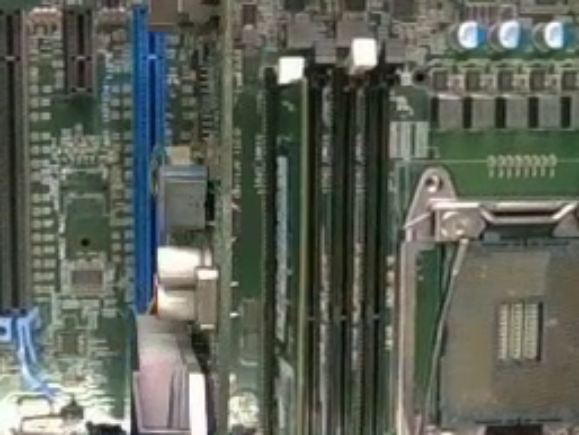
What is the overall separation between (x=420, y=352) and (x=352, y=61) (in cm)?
9.5

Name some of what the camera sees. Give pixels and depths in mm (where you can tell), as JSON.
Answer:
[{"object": "processor socket", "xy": [519, 339], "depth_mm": 296}, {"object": "gpu", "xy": [172, 404]}, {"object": "motherboard", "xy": [66, 222], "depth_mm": 262}]

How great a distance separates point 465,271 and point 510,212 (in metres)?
0.023

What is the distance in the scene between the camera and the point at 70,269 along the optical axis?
264 millimetres

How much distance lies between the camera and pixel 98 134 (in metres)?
0.261

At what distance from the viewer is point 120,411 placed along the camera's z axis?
0.271 m

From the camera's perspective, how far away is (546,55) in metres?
0.287

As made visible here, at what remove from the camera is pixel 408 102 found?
28.0 centimetres

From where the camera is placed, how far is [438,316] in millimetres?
290

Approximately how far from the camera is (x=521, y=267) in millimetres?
293

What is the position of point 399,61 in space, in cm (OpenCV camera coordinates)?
(3.0, -4.4, 25.7)

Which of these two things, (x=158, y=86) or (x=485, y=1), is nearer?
(x=158, y=86)

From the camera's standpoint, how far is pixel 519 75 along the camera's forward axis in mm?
286

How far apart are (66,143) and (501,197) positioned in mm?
135

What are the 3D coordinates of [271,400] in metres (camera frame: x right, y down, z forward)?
(-0.006, 0.057, 0.281)

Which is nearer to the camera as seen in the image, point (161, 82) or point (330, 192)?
point (161, 82)

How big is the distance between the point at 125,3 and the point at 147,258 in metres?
0.076
